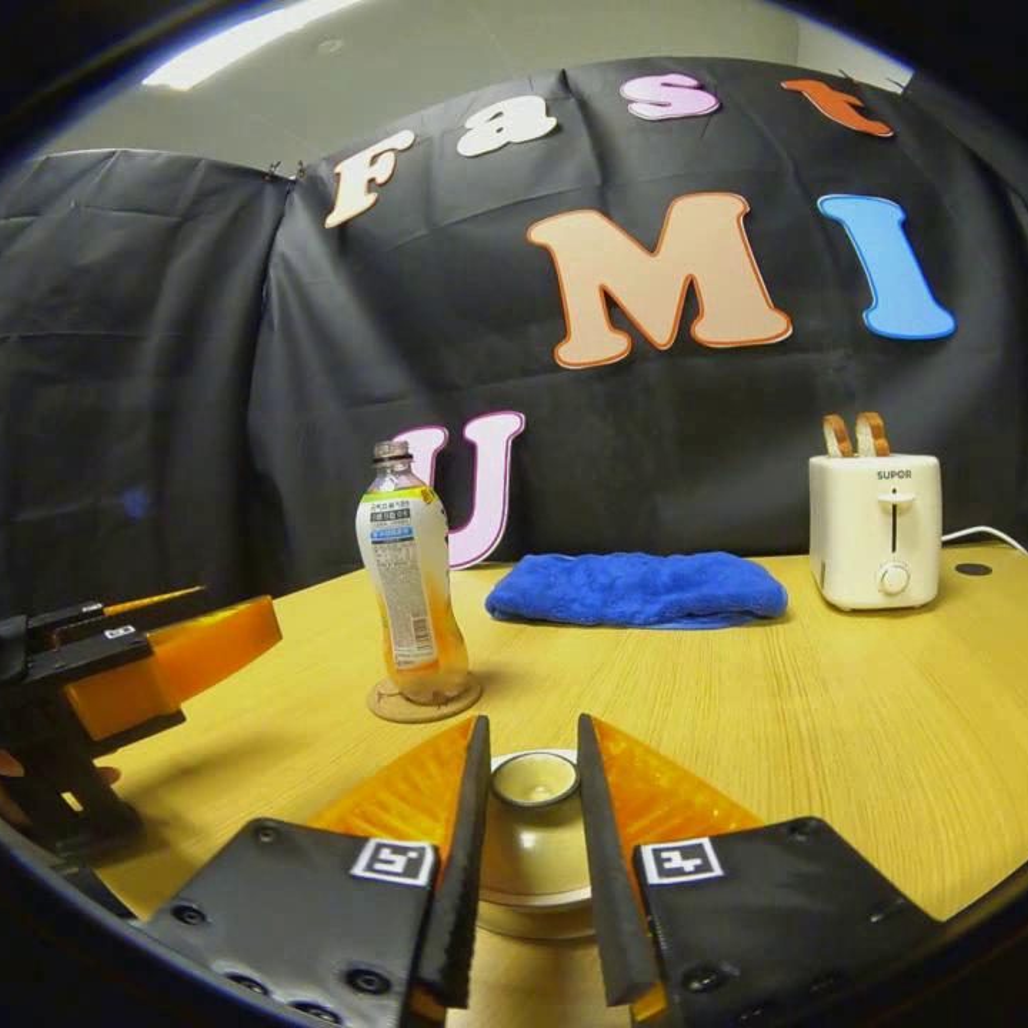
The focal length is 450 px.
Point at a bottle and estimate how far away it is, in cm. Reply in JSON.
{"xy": [399, 509], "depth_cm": 28.6}
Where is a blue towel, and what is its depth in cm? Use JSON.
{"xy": [703, 590], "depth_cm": 43.8}
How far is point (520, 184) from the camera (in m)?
0.665
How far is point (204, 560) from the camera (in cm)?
88.9
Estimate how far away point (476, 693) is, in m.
0.319
